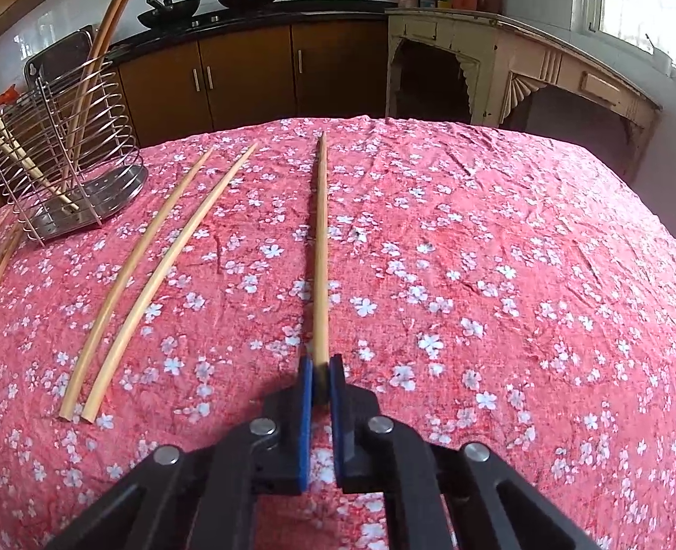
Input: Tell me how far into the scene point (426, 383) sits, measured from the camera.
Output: about 123 millimetres
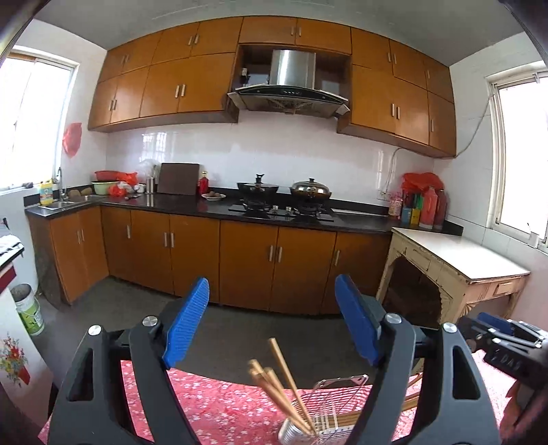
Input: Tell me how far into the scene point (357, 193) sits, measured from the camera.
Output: about 1779 millimetres
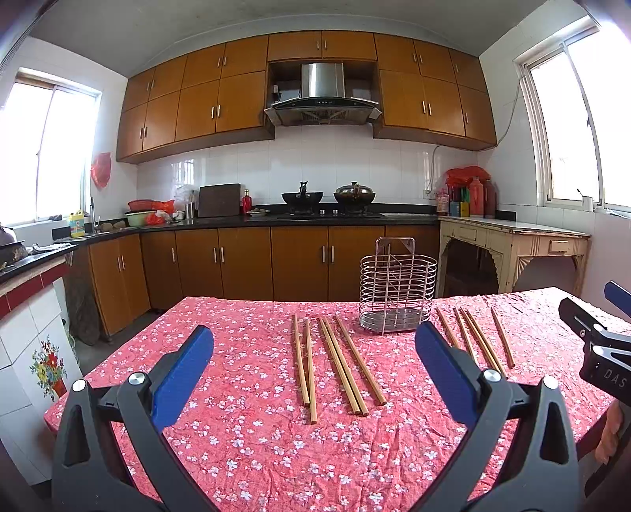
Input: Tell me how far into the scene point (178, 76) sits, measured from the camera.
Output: about 1488 millimetres
